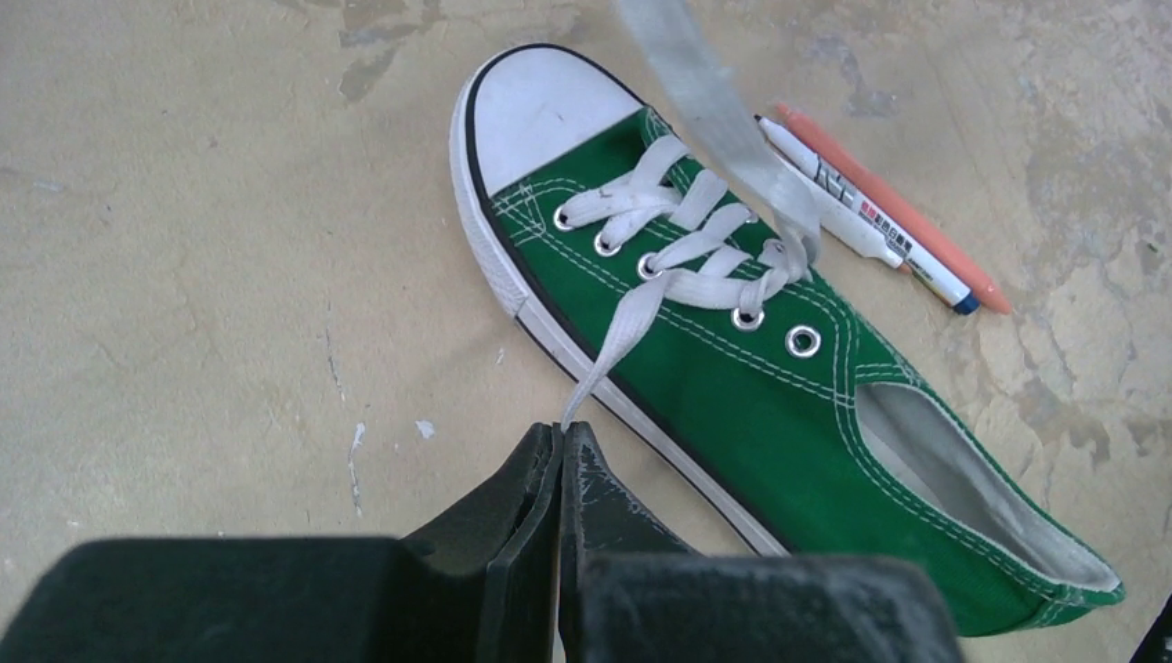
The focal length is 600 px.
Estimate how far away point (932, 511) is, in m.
0.169
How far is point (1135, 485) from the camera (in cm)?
25.6
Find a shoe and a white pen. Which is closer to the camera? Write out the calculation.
Shoe: at (636, 268), depth ≈ 19.0 cm
White pen: at (941, 282), depth ≈ 26.1 cm
Comparison: 19.0 < 26.1
Answer: shoe
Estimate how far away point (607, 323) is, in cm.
19.3
